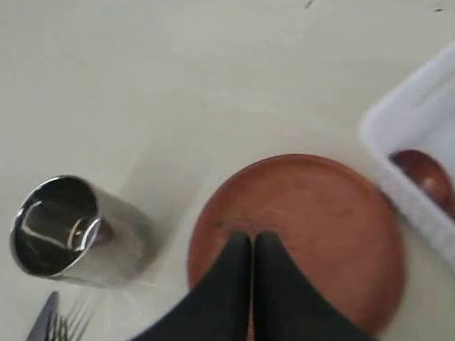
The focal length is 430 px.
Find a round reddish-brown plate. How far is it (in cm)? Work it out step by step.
Position in the image: (311, 226)
Edge pixels: (202, 208), (405, 260)
Apparent size = sqrt((405 - 202)**2 + (260 - 208)**2) = 210 px
Actual size ~ 14.9 cm
Distance from the camera = focal length * actual size / apparent size = 430 * 14.9 / 210 = 30.5 cm
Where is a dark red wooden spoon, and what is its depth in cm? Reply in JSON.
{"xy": [427, 175], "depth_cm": 29.0}
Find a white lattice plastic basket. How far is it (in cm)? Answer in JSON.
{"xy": [425, 85], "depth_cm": 28.2}
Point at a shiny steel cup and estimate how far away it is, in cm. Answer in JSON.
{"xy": [75, 230], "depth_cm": 33.4}
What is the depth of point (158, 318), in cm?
32.6
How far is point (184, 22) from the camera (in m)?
0.422
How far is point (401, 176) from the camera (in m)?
0.253
